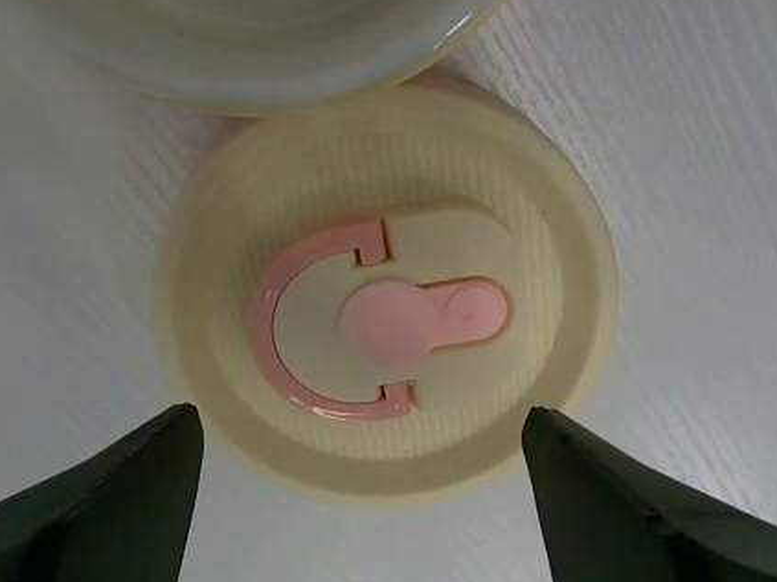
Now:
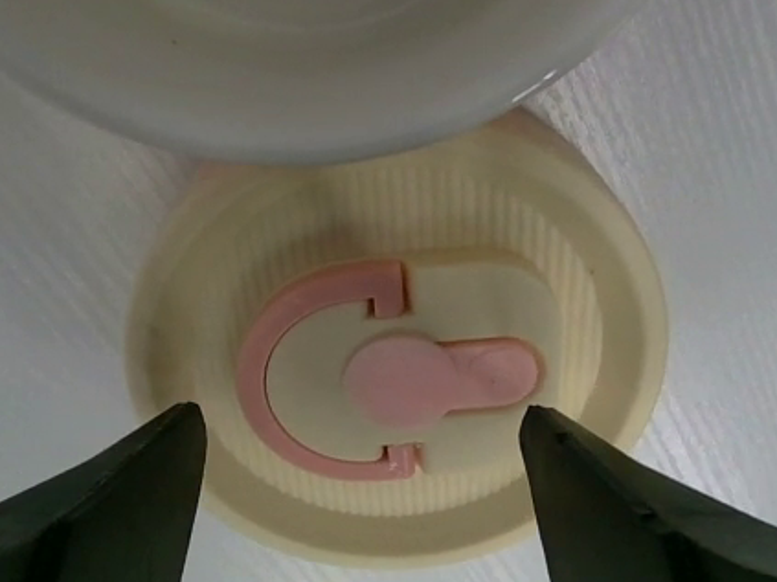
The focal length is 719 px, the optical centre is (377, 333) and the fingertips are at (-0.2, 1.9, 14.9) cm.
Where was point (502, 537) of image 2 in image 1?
[492, 469]
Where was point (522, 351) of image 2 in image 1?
[492, 288]
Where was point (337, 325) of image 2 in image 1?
[330, 275]
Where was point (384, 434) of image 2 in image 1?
[380, 374]
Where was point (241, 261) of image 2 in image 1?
[245, 228]
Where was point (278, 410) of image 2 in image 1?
[286, 358]
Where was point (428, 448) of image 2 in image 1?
[420, 386]
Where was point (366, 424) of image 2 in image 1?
[363, 365]
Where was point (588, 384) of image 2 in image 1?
[554, 319]
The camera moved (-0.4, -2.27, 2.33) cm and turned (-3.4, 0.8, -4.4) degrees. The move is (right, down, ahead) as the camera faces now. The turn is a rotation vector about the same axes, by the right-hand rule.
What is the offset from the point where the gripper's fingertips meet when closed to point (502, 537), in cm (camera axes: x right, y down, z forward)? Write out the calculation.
Same point in image 1: (492, 469)
Lens distortion: small
Corrected for the turn = (492, 469) rotated by (3.4, -0.8, 4.4) degrees = (472, 433)
Disparity in y = 433 - 537 = -104 px
Pixels from centre = 433 - 333 = 100 px
Depth = (focal length * move down - pixels from centre * move ahead) / disparity = (719 * (-2.27) - 100 * 2.33) / (-104) = (-1632.13 - 233) / (-104) = -1865.13 / (-104) = 17.9 cm
Right of the camera = (x - centre x) * depth / focal length = (502 - 377) * 17.9 / 719 = 3.1 cm
Down from the camera = (y - centre y) * depth / focal length = (537 - 333) * 17.9 / 719 = 5.1 cm
Offset = (right, down, depth) - fingertips = (3.1, 5.1, 17.9) - (-0.2, 1.9, 14.9) = (3.3, 3.2, 3.0) cm
Would the fingertips close on that exact spot? no
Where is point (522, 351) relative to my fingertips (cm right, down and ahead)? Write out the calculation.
Same point in image 1: (492, 288)
Lens distortion: small
Corrected for the turn = (492, 288) rotated by (3.4, -0.8, 4.4) degrees = (487, 254)
Disparity in y = 254 - 351 = -97 px
Pixels from centre = 254 - 333 = -79 px
Depth = (focal length * move down - pixels from centre * move ahead) / disparity = (719 * (-2.27) - (-79) * 2.33) / (-97) = (-1632.13 - (-184.07)) / (-97) = -1448.06 / (-97) = 14.9 cm
Right of the camera = (x - centre x) * depth / focal length = (522 - 377) * 14.9 / 719 = 3.0 cm
Down from the camera = (y - centre y) * depth / focal length = (351 - 333) * 14.9 / 719 = 0.4 cm
Offset = (right, down, depth) - fingertips = (3.0, 0.4, 14.9) - (-0.2, 1.9, 14.9) = (3.2, -1.5, 0.0) cm
Would the fingertips close on that exact spot? maybe
